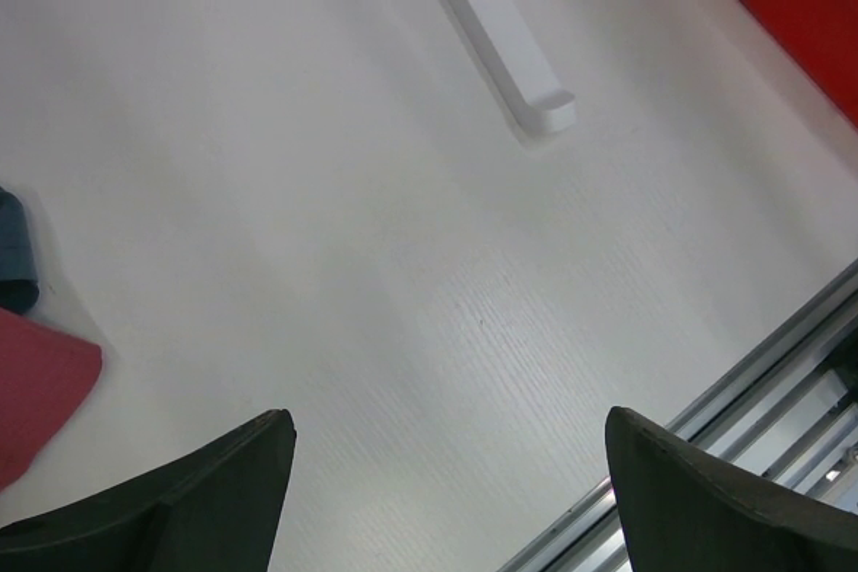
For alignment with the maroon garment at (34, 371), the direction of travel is left.
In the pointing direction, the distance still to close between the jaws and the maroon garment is 79 mm.
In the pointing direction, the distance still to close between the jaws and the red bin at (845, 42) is 333 mm.
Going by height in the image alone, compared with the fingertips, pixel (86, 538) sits lower.
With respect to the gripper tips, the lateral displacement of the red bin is 273 mm to the right.
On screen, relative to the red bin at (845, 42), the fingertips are lower.
